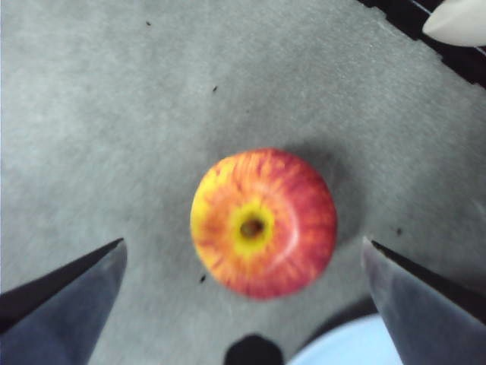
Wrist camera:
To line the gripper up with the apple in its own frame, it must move 4 millimetres up.
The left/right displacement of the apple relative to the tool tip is 6 millimetres to the right.
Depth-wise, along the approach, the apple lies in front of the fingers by 14 millimetres.
